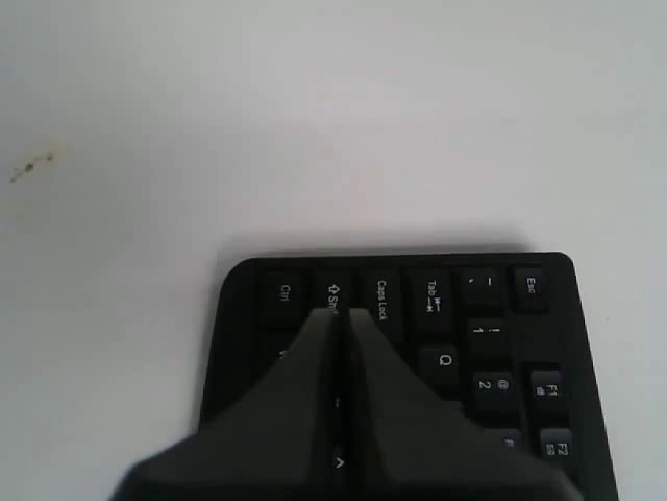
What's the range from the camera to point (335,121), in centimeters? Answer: 24.7 cm.
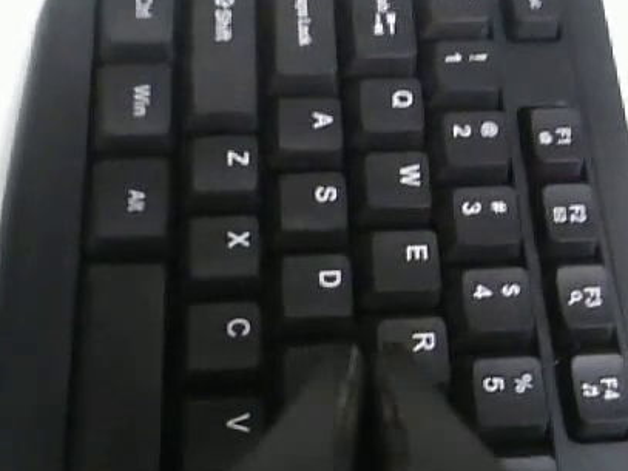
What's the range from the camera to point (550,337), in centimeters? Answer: 15.9 cm.
